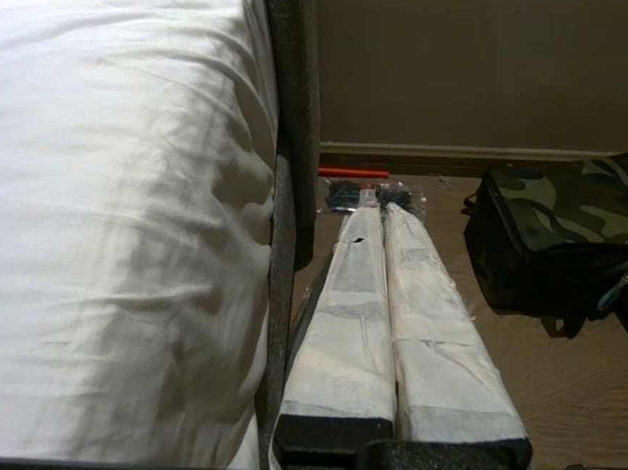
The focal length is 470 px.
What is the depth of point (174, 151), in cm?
26.6
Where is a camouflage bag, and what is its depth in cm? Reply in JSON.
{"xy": [583, 224], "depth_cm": 71.9}
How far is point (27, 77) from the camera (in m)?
0.272
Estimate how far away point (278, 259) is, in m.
0.555
